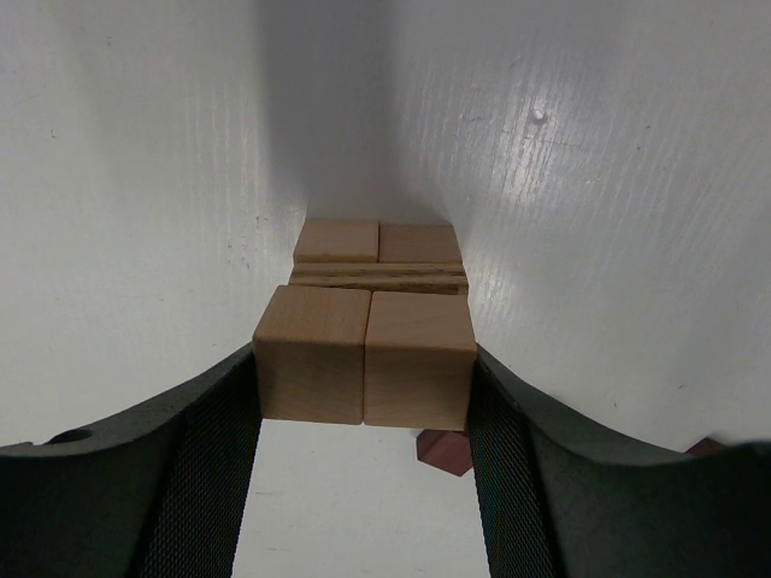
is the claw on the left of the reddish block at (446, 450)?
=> Yes
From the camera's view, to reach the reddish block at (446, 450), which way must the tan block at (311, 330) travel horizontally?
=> Right
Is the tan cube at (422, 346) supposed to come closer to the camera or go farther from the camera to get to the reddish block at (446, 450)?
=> Farther
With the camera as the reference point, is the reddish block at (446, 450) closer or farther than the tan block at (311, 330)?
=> Farther
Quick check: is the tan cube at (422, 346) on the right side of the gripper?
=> Yes
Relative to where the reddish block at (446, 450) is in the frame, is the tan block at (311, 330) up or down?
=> Up
